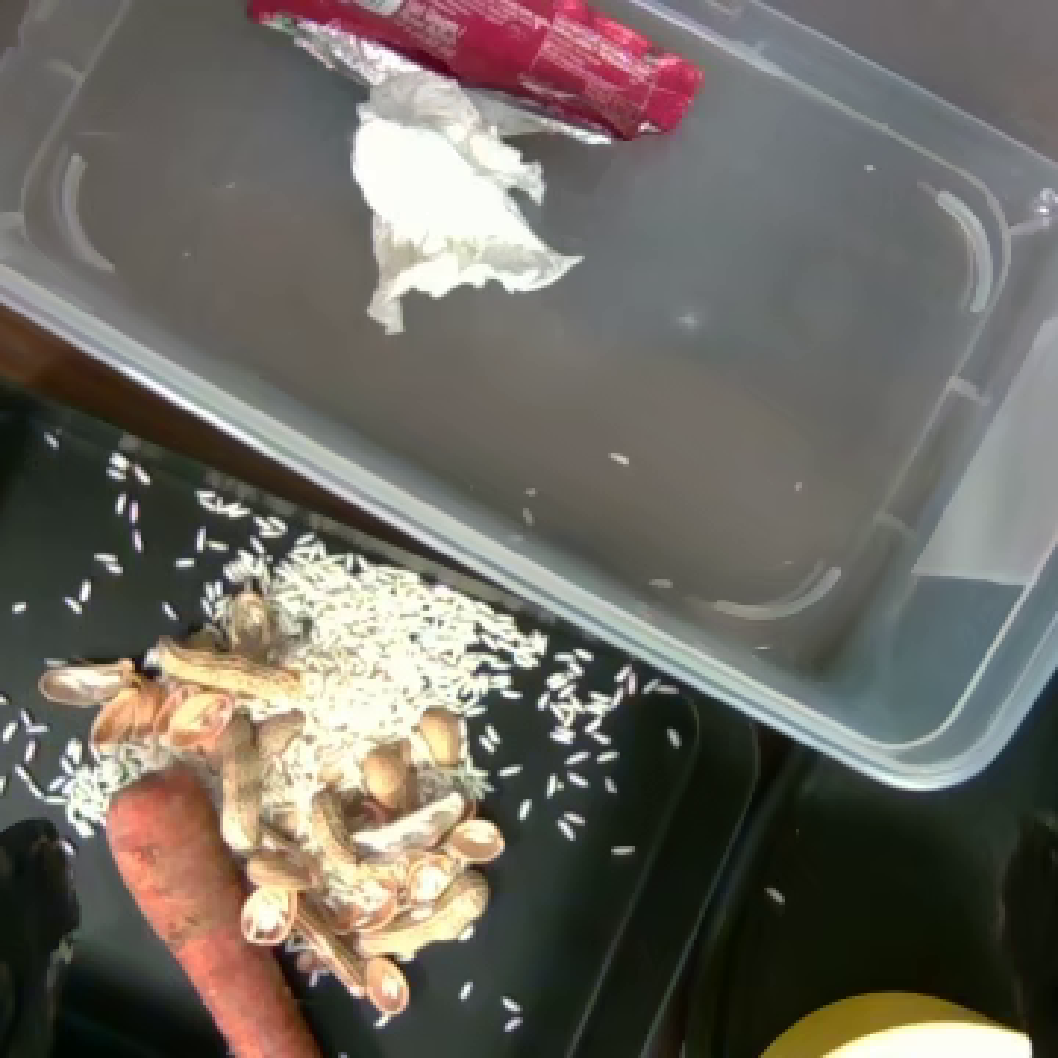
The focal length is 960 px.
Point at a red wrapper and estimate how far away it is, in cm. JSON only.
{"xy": [536, 48], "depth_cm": 29.5}
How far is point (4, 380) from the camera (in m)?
0.293
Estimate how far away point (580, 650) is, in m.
0.296
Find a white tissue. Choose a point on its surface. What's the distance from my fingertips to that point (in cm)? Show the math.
Where the fingertips would meet: at (532, 868), depth: about 9.5 cm
White tissue: at (439, 171), depth: about 25.9 cm
Forward = object depth - fingertip depth = 25.9 - 9.5 = 16.4 cm
Right of the fingertips: about -2.7 cm
Down from the fingertips: about -13.1 cm
Straight-line distance = sqrt(forward^2 + right^2 + down^2) = sqrt(16.4^2 + (-2.7)^2 + (-13.1)^2) = 21.2 cm
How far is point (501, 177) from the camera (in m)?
0.272
